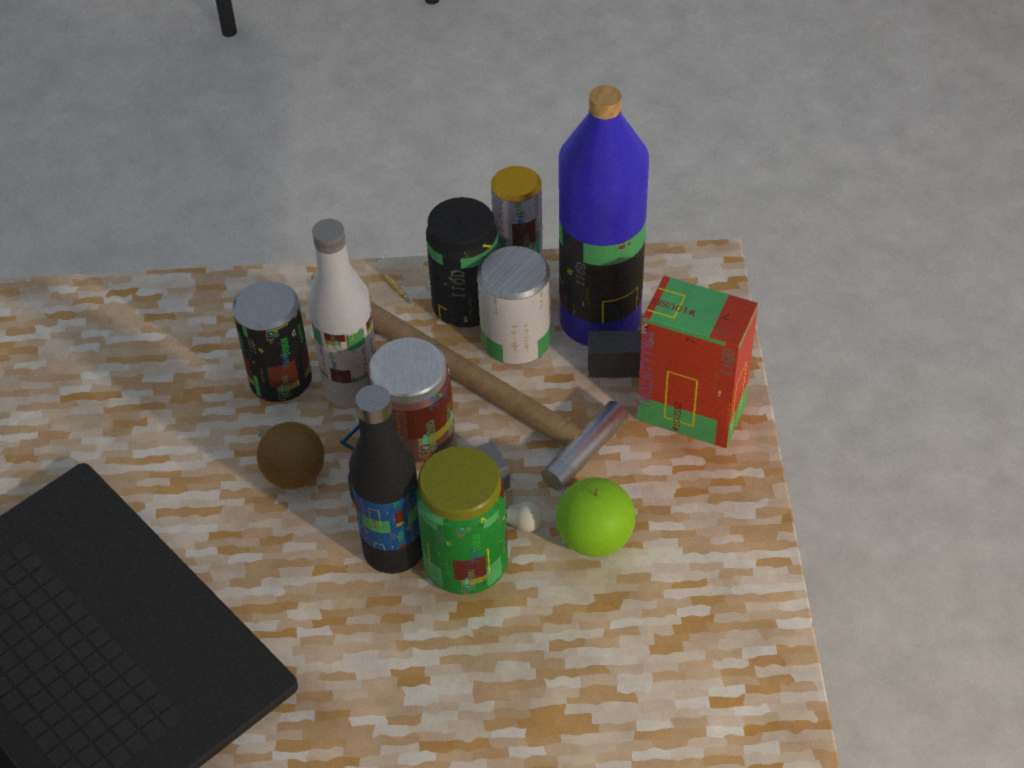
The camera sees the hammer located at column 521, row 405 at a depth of 1.73 m.
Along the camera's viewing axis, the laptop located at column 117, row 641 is 1.58 m out.
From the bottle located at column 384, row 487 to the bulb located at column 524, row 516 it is 0.17 m.
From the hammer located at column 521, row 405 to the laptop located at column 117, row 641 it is 0.46 m.
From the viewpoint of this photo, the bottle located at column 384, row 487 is 1.53 m away.
